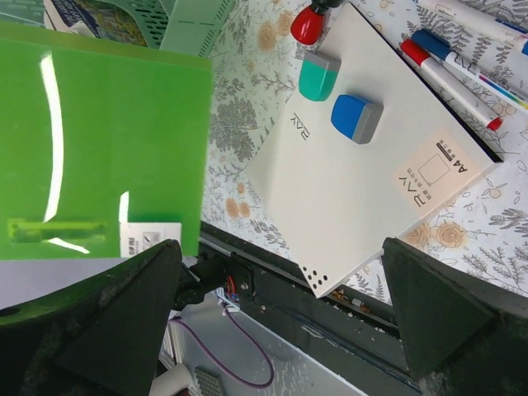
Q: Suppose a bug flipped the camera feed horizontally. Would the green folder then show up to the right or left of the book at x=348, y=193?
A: Right
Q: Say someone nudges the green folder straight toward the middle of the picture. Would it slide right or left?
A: Right
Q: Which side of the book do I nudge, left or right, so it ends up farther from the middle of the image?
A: Left
